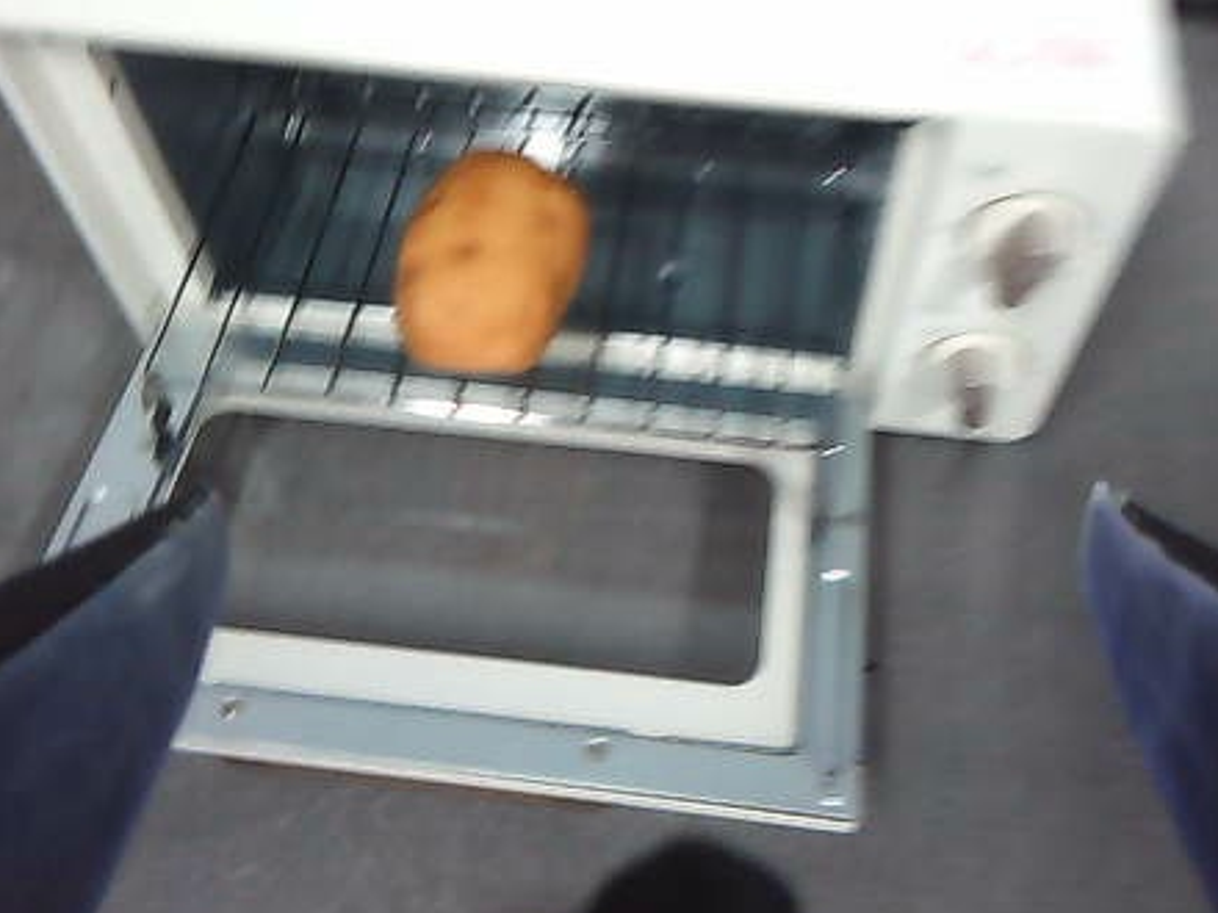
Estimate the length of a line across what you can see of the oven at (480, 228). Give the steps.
Actual size ≈ 36.0 cm
Endpoints: (51, 179), (1099, 301)
Size in pixels = √((1099 - 51)² + (301 - 179)²) = 1055 px
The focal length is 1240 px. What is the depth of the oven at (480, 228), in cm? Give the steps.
Distance from the camera = focal length × actual size / size in pixels = 1240 × 36.0 / 1055 = 42.3 cm
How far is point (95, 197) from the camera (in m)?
0.442
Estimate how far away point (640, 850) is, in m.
0.433
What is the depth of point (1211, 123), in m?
0.654
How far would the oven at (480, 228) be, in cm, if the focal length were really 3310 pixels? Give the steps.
Distance from the camera = focal length × actual size / size in pixels = 3310 × 36.0 / 1055 = 112.9 cm
